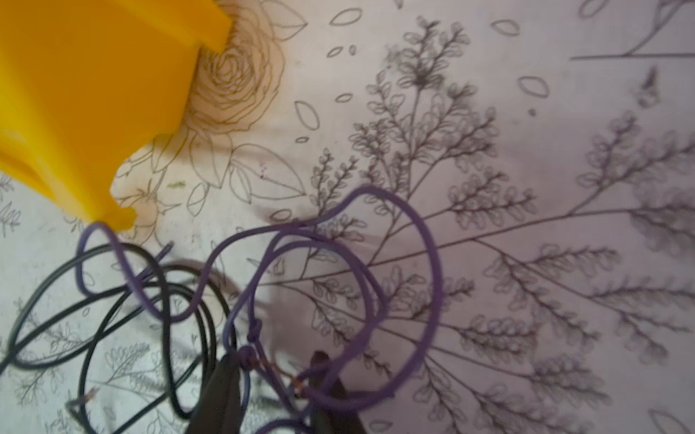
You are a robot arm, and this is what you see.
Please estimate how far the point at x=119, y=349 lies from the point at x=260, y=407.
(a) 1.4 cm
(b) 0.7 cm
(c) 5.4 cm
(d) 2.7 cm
c

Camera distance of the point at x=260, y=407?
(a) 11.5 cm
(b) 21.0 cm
a

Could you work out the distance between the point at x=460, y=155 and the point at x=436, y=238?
2.1 cm

